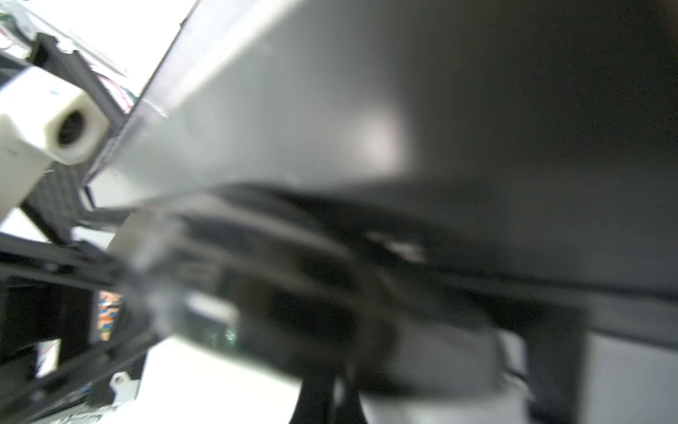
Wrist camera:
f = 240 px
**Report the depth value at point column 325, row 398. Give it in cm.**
~6.5 cm

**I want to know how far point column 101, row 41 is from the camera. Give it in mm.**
~534 mm

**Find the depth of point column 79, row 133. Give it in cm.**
~13.1 cm

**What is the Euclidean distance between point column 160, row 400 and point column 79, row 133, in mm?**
~197 mm

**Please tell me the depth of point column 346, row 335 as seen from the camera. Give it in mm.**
~76 mm

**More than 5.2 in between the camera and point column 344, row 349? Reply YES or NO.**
NO

